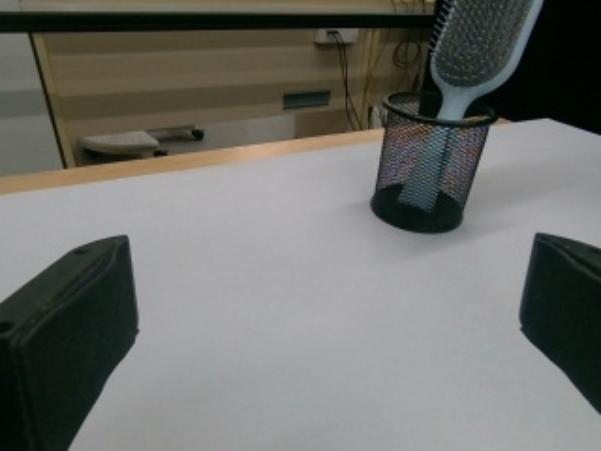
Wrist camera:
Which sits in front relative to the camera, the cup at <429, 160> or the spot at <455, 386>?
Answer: It's the spot at <455, 386>.
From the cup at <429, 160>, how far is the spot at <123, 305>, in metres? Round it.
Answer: Roughly 0.28 m.
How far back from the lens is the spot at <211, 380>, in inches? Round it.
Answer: Approximately 8 in.
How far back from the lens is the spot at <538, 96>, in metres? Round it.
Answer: Depth: 1.17 m.
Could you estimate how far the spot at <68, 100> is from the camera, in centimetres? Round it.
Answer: The camera is 124 cm from the spot at <68, 100>.
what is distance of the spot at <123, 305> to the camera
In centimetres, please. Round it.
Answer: The spot at <123, 305> sits about 8 cm away.
